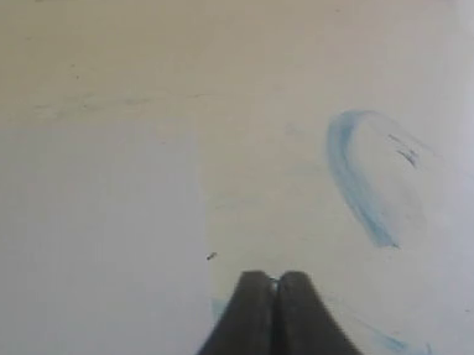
Q1. Estimate depth: the spot at (31, 259).
A1. Maybe 33.7 cm.

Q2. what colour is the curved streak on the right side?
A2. Blue

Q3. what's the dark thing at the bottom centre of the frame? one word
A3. Gripper

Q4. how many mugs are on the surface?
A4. There are no mugs in view.

Q5. What's the sideways correction so the jaws line up with the spot at (31, 259)?
A5. 12.6 cm to the left, roughly.

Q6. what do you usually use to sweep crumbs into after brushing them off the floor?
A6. A dustpan

